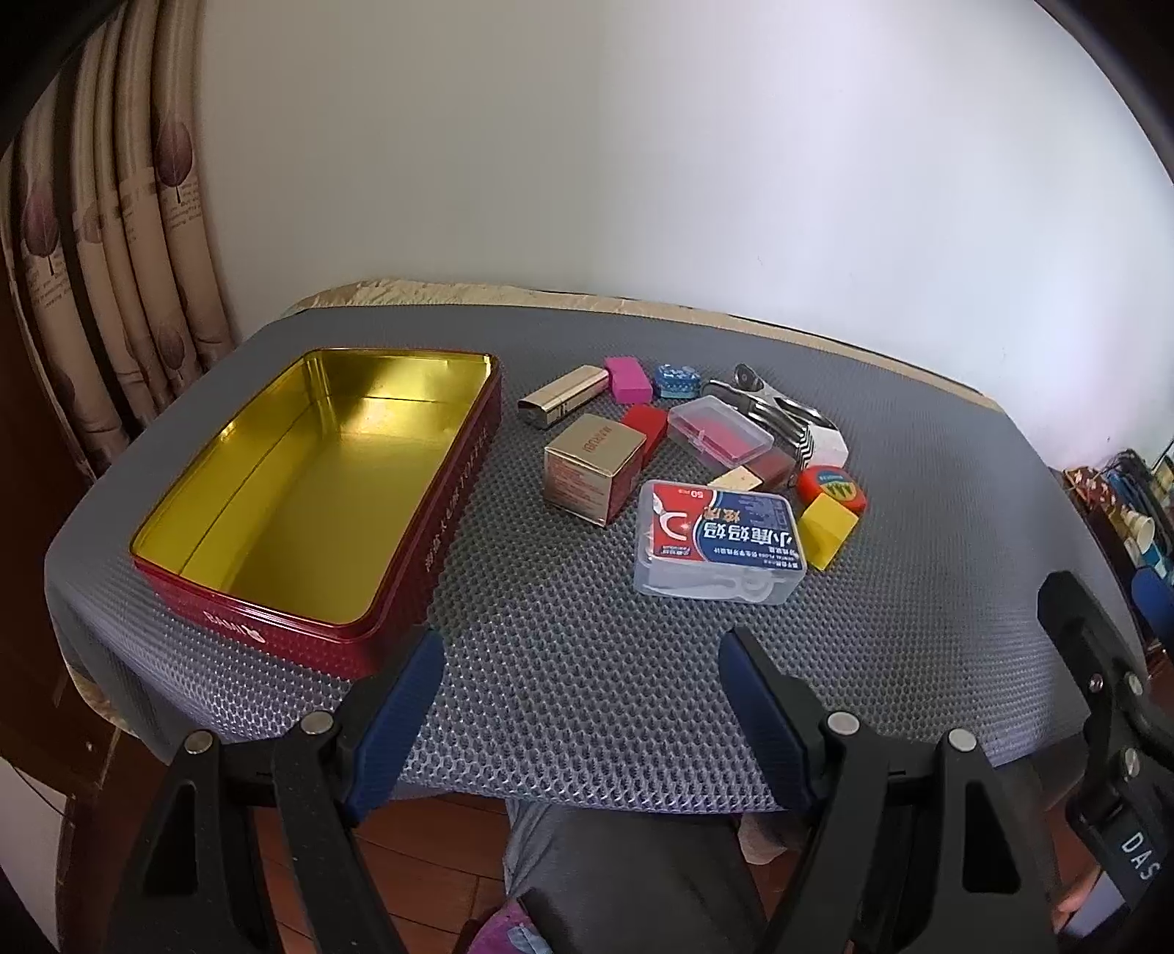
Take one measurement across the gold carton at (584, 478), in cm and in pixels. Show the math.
Actual size ≈ 6.1 cm
Edge pixels: (569, 512), (612, 420)
Size in pixels = √((612 − 569)² + (512 − 420)²) = 102 px
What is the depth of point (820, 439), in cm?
30.3
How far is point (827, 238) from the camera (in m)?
0.47
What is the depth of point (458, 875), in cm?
51.5
